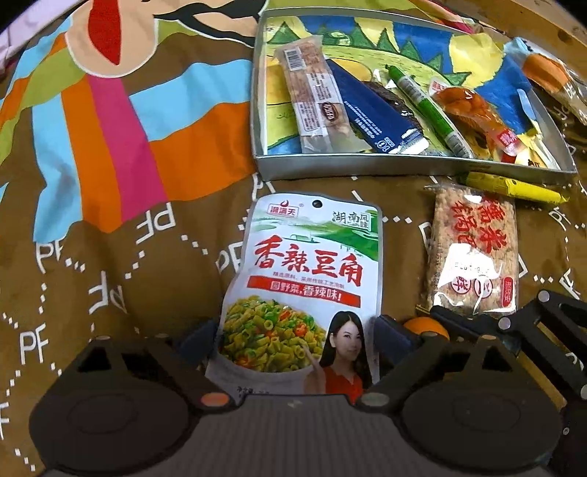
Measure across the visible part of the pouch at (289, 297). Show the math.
Physical size ≈ 9.5 cm
Opposite edges: (225, 295), (380, 302)
Size in pixels = √((380 − 225)² + (302 − 295)²) = 155 px
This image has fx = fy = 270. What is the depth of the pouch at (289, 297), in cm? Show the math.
Distance from the camera = focal length × physical size / size in pixels = 270 × 9.5 / 155 = 16.5 cm
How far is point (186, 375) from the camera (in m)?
0.068
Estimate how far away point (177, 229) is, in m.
0.180
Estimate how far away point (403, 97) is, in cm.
23.3
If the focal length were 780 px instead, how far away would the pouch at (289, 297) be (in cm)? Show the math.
Distance from the camera = focal length × physical size / size in pixels = 780 × 9.5 / 155 = 47.8 cm
